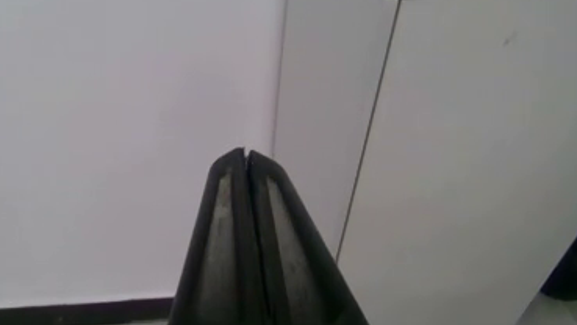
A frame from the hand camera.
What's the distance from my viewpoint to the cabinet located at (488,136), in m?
roughly 0.477 meters
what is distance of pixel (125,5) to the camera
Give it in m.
roughly 0.648 meters
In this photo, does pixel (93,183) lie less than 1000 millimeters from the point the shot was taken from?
yes
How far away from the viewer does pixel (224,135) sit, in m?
roughly 0.802 meters
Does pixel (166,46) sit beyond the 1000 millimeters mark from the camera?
no
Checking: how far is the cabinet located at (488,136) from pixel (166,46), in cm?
roughly 42.2 centimeters
